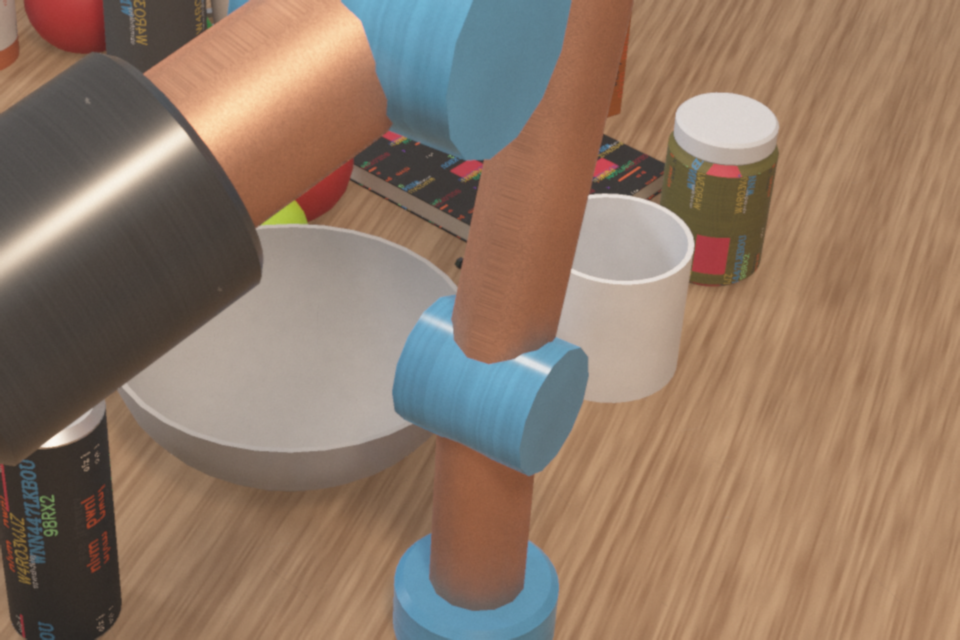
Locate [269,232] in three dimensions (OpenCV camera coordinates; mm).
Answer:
(-118, -49, 1102)

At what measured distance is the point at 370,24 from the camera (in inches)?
18.51

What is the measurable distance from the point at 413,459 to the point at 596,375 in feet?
0.38

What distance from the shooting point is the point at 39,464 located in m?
0.86

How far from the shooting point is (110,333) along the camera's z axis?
0.44 meters

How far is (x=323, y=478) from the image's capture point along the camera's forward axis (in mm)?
974

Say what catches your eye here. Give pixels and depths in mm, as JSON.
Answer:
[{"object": "bowl", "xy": [296, 366], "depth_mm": 1101}, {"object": "mug", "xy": [627, 312], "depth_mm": 1060}]

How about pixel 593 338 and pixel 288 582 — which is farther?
pixel 593 338

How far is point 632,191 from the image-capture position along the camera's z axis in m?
1.24

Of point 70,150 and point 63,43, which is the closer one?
point 70,150

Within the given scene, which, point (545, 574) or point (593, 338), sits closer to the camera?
point (545, 574)

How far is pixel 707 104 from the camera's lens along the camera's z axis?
3.801 ft

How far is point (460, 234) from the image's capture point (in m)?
1.22

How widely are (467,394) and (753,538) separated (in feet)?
0.81

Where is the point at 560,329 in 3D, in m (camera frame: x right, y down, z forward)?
(0.044, 0.005, 1.080)

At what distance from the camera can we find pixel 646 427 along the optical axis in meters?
1.08

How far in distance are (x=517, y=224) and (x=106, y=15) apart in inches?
21.65

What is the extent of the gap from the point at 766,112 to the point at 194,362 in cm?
36.3
